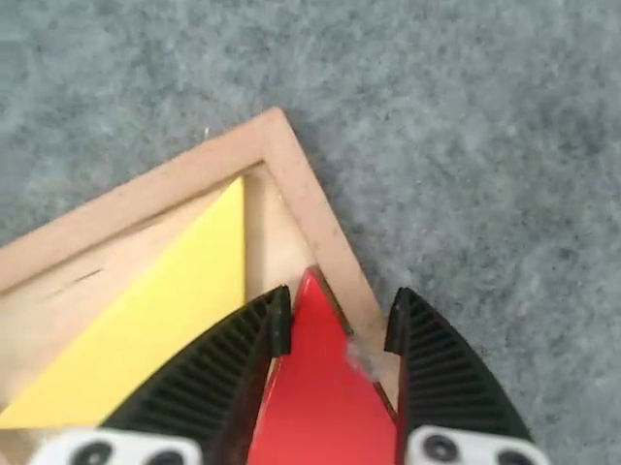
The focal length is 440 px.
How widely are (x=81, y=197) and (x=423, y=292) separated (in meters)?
0.10

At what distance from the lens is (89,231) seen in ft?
0.37

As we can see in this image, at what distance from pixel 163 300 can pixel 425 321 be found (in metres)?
0.07

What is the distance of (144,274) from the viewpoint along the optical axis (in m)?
0.12

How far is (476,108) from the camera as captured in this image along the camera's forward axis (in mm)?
123

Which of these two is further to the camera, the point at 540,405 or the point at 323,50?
the point at 540,405

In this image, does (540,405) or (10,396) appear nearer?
(10,396)

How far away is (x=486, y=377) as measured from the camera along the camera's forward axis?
9.3 cm

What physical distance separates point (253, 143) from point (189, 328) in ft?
0.18

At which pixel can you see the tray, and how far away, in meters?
(301, 184), 0.115 meters

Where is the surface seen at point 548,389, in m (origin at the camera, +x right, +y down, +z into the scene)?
(0.075, 0.052, 0.145)

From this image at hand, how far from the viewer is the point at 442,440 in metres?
0.07

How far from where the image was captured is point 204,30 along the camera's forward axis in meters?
0.11

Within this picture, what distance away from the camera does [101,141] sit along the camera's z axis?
114mm

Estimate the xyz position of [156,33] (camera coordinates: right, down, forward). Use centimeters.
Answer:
(-4.1, -5.0, 11.0)

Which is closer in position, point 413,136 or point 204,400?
point 204,400

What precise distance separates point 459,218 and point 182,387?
0.09 metres

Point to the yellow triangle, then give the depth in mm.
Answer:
(146, 328), 122 mm

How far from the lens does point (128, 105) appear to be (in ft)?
0.37
